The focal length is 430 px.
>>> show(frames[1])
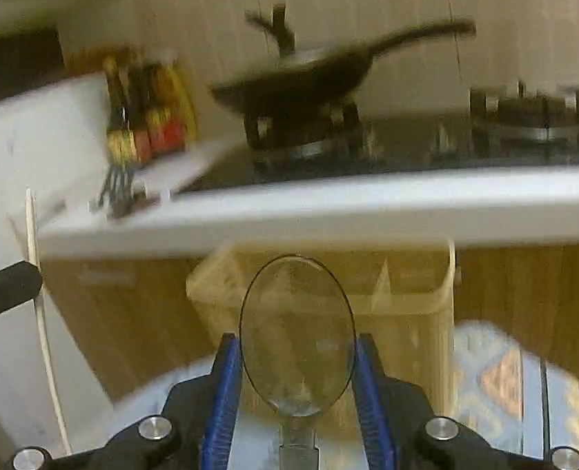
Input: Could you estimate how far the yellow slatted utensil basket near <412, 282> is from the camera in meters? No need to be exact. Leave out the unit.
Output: 0.28
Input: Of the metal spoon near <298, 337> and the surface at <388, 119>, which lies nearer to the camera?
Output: metal spoon near <298, 337>
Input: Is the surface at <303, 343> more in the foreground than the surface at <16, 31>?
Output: Yep.
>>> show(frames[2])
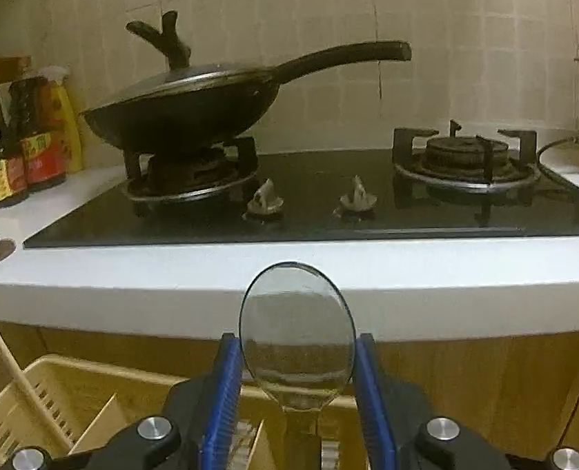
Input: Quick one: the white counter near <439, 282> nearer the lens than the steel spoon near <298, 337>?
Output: Nope.
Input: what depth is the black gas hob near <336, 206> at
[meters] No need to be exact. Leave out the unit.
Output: 0.47
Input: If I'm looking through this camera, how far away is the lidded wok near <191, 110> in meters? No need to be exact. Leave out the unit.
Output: 0.50
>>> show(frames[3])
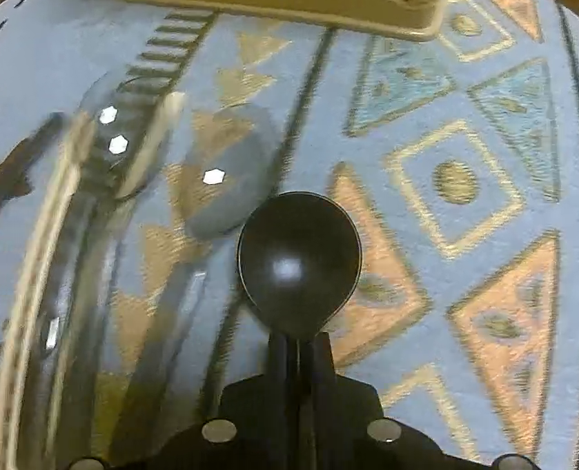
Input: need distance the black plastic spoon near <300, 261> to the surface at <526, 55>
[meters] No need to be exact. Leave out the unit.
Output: 0.17
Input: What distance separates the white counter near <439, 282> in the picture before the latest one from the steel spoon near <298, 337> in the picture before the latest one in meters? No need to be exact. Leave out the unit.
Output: 0.22
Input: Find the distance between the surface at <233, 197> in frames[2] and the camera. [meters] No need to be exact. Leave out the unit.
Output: 0.54
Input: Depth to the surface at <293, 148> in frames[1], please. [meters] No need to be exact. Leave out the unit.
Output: 0.71
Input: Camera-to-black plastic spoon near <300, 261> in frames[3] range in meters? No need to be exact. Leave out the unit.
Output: 0.12
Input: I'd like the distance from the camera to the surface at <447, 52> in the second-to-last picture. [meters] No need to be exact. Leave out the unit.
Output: 0.76
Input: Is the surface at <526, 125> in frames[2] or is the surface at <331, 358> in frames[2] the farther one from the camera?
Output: surface at <526, 125> in frames[2]
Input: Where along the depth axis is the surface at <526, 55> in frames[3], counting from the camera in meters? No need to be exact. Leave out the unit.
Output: 0.18
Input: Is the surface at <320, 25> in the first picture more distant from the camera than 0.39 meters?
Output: Yep.
